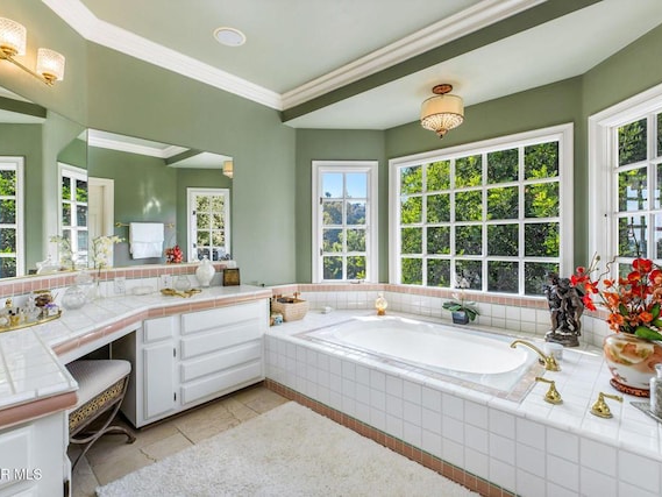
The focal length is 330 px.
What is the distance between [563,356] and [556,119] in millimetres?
1813

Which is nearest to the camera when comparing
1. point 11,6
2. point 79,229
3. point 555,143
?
point 11,6

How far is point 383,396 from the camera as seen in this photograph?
79.7 inches

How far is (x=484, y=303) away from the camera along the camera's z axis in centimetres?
301

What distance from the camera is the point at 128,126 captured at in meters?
2.49

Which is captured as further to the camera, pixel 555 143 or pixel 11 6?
pixel 555 143

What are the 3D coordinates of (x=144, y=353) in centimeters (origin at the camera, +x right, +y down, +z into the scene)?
(-119, 67, 213)

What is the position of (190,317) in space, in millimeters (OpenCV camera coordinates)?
(-988, 483, 2342)

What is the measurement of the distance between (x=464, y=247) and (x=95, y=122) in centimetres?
319

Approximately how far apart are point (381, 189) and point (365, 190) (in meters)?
0.17

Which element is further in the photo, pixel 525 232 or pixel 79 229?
pixel 525 232

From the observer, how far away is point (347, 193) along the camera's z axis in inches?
145

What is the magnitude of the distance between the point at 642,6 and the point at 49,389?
306 centimetres

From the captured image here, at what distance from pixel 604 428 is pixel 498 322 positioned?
5.24 feet

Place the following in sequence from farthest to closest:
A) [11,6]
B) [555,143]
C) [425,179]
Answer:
1. [425,179]
2. [555,143]
3. [11,6]

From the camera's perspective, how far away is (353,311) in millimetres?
3520

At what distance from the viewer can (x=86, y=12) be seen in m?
2.16

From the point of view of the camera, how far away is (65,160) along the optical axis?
215 cm

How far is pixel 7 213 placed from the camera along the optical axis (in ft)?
5.79

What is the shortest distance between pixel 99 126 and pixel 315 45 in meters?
1.67

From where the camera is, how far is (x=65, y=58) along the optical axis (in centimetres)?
214

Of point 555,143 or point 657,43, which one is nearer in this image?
point 657,43

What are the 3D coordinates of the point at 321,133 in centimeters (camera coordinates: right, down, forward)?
(-10, -125, 363)
